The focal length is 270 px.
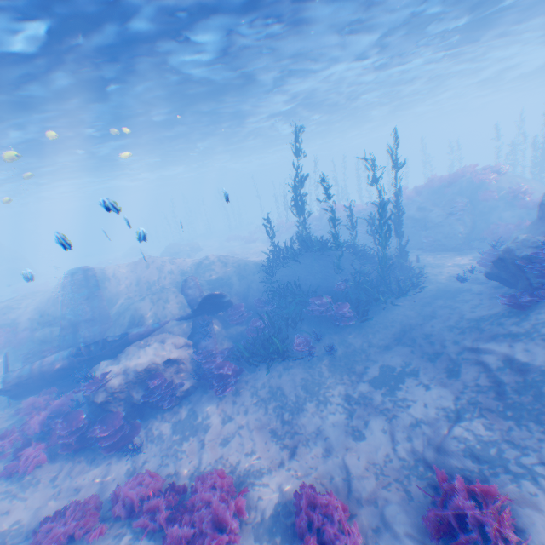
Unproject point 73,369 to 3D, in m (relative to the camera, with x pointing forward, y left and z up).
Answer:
(12.58, 9.18, -4.46)

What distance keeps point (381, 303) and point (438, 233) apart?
29.5ft

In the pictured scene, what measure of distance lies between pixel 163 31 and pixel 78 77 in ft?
16.7

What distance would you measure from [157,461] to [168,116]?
21.6m

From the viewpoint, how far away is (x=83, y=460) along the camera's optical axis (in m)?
9.48

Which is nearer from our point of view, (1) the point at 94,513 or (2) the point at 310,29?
(1) the point at 94,513

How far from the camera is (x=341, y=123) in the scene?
130ft

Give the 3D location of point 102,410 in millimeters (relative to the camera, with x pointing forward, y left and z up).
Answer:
(10570, 6590, -5368)

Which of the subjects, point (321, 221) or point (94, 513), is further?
point (321, 221)

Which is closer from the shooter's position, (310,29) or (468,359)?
(468,359)

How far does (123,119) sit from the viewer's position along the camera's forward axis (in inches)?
751

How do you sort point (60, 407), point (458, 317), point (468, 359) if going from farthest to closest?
point (60, 407), point (458, 317), point (468, 359)

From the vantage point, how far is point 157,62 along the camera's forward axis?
12711 mm

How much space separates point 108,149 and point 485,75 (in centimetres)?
3958

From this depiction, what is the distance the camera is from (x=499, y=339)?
793cm

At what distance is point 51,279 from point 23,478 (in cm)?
4035

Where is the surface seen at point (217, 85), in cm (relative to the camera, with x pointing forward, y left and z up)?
(1677, 338, 1150)

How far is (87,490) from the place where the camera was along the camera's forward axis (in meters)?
8.59

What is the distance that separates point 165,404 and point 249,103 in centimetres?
2155

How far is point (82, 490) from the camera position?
856 centimetres

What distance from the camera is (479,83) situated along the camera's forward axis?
107 feet

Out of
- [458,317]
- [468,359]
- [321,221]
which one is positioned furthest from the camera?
[321,221]

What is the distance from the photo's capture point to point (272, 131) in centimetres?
3419
